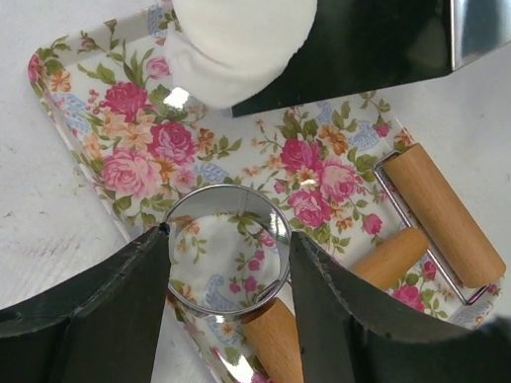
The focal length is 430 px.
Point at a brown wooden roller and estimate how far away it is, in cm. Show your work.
Pixel: (447, 221)
Edges: (399, 154), (489, 282)
Apparent size = sqrt((489 - 399)^2 + (282 - 154)^2) = 156 px
True size: about 10.5 cm
Depth = focal length * true size / apparent size = 430 * 10.5 / 156 = 28.9 cm
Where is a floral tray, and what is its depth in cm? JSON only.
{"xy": [156, 145], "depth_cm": 26.8}
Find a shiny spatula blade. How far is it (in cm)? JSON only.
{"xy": [424, 7], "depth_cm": 20.8}
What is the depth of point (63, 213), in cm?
24.0
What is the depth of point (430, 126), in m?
0.349
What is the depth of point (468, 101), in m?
0.373
